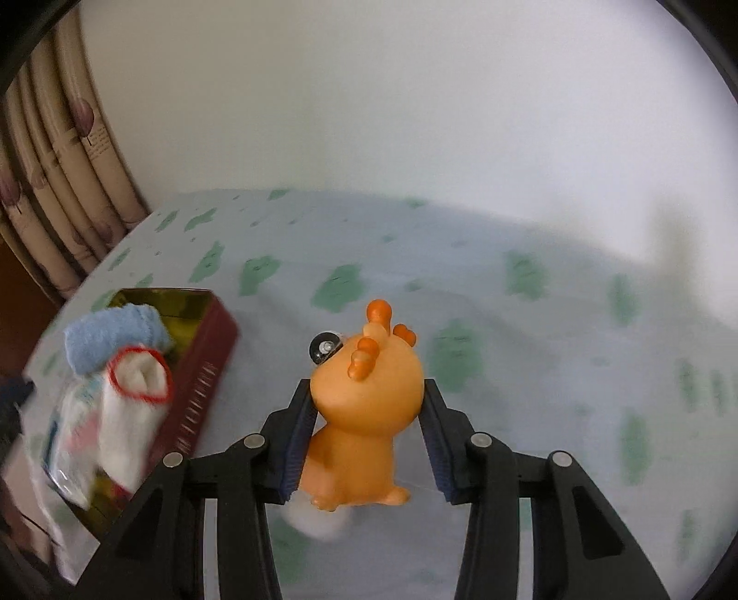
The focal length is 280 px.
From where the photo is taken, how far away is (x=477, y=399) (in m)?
0.189

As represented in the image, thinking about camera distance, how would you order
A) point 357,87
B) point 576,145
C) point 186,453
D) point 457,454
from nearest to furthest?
1. point 457,454
2. point 186,453
3. point 576,145
4. point 357,87

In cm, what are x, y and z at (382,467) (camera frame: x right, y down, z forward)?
(0.5, 5.7, 9.5)

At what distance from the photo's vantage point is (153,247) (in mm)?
380

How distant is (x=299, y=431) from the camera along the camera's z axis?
0.082 meters

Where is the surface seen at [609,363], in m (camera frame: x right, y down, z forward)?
(0.215, 0.045, 0.183)

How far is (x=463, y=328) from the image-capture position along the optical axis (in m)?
0.226

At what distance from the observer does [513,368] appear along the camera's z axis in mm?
199

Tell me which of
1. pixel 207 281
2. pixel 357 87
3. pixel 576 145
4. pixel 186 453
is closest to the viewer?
pixel 186 453

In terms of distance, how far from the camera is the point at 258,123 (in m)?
0.319

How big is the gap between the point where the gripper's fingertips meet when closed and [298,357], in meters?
0.114

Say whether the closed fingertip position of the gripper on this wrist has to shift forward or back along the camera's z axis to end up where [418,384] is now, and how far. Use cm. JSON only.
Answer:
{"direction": "back", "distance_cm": 3.2}

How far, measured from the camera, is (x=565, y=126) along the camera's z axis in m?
0.178

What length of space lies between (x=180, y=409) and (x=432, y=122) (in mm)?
345

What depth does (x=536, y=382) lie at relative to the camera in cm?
18.8

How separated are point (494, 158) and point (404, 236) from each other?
0.133 meters

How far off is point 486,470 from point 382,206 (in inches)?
12.78

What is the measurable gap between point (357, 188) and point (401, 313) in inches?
7.95

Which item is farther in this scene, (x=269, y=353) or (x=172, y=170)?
(x=172, y=170)

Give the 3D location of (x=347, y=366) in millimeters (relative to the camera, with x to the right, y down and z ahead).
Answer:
(-7, 18, 93)

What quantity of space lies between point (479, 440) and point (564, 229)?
0.298 meters

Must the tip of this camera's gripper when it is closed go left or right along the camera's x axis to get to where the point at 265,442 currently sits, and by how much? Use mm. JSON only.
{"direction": "left", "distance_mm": 31}

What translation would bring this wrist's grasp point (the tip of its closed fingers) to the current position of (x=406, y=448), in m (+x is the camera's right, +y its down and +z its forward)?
(0.025, 0.054, 0.045)

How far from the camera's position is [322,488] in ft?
0.294

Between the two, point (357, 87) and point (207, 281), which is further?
point (207, 281)

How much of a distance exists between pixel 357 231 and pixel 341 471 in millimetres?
269

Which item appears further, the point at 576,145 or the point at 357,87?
the point at 357,87
